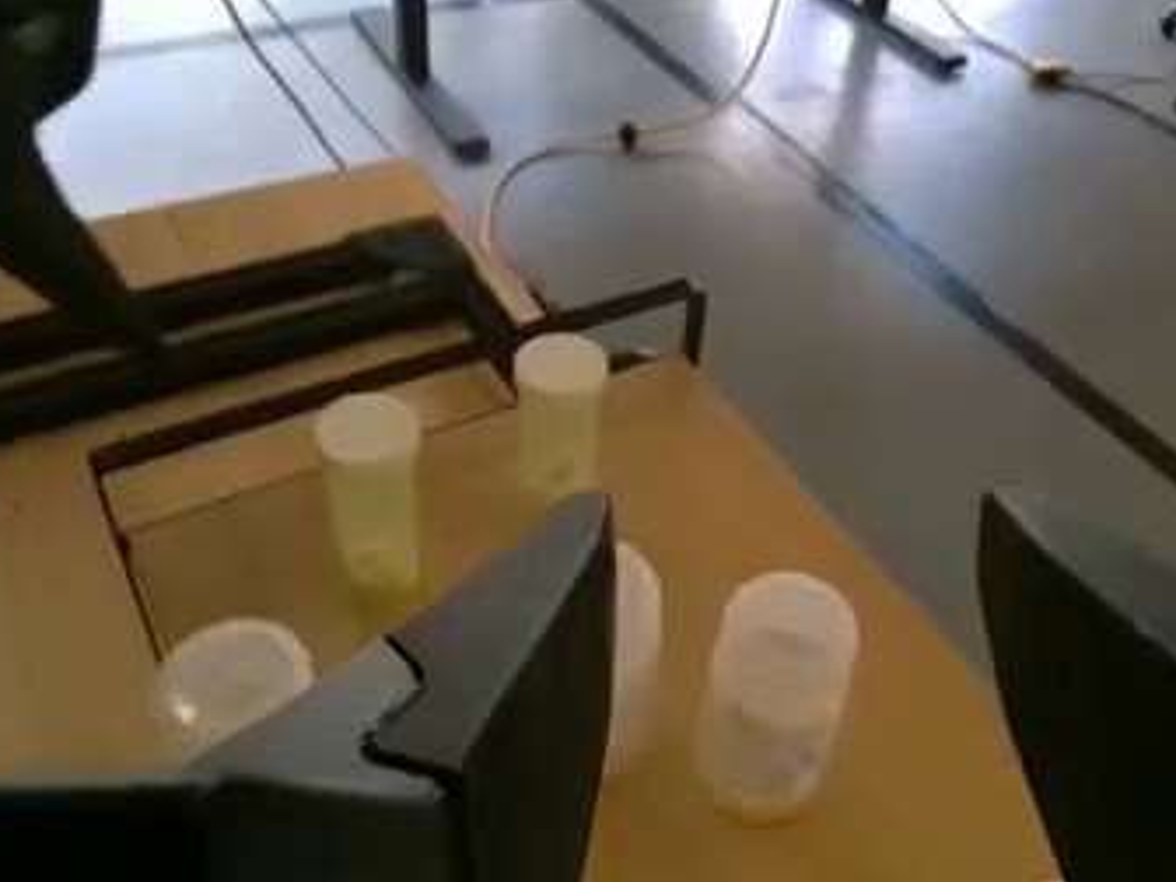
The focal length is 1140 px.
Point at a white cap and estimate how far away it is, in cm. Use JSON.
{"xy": [372, 425], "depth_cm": 29.9}
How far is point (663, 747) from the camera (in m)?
0.300
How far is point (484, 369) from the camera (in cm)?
63.1
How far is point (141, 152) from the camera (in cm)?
236.7
